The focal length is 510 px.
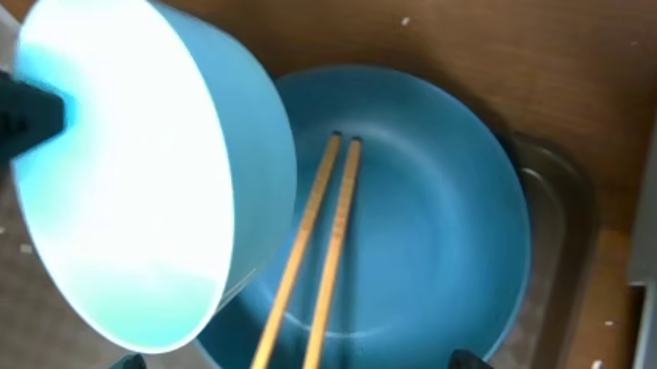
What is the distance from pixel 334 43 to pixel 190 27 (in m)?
0.241

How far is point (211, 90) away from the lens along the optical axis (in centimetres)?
13.1

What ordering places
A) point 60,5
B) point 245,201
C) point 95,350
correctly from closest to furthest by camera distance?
point 245,201, point 60,5, point 95,350

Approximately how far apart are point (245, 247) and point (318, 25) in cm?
27.1

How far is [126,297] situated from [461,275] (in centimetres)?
19.7

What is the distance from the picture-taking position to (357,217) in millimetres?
331

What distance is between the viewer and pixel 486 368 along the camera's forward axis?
85mm

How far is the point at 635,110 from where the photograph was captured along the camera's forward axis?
339mm

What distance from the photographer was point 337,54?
0.370 m

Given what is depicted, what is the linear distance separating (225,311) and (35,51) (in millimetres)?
187

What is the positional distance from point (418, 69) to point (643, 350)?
0.696ft

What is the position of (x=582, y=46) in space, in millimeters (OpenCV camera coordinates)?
(166, -91, 354)

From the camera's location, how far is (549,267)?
0.315 metres

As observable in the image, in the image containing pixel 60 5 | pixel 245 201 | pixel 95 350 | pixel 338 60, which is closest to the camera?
pixel 245 201

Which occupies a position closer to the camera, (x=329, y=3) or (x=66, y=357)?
(x=66, y=357)

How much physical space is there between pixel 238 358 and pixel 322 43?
22.5cm

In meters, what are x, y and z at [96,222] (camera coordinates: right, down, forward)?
(-0.097, 0.016, 0.204)

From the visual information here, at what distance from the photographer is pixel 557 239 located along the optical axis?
0.320 meters

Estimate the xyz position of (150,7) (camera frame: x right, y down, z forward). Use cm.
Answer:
(-4.8, -4.8, 13.6)

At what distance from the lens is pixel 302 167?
0.342m

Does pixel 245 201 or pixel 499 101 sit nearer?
pixel 245 201

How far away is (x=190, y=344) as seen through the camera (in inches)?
12.62

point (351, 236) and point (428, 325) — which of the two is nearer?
point (428, 325)
